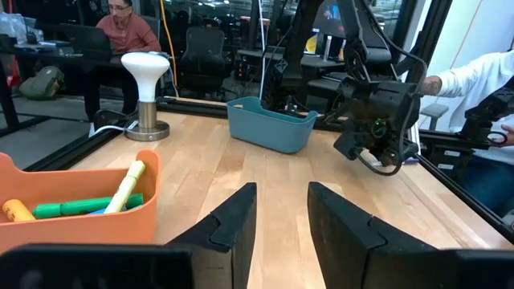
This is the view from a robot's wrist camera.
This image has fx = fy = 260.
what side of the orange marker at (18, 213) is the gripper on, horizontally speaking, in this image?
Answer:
right
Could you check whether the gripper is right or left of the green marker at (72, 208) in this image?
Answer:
right
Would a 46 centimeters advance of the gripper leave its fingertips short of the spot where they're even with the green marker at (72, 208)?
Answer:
nope
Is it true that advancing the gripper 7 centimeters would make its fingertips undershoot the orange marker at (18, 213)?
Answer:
yep
